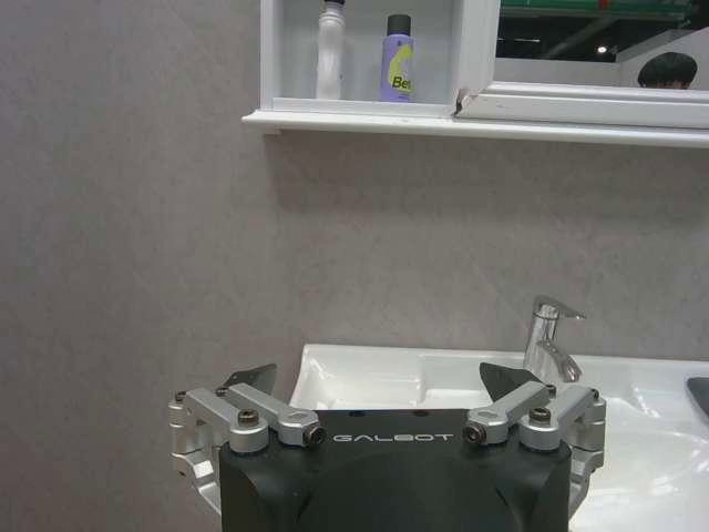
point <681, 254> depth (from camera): 74.4 cm
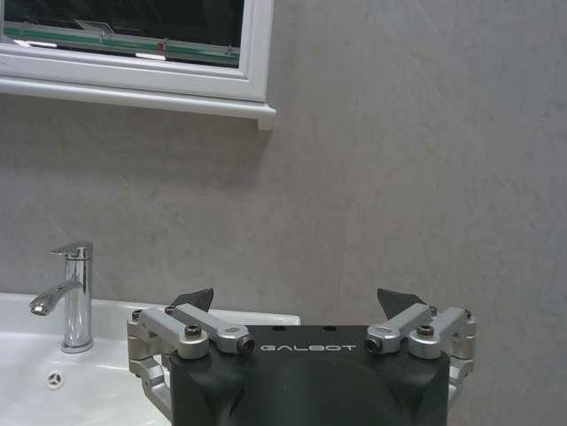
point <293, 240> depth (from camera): 69.0 cm
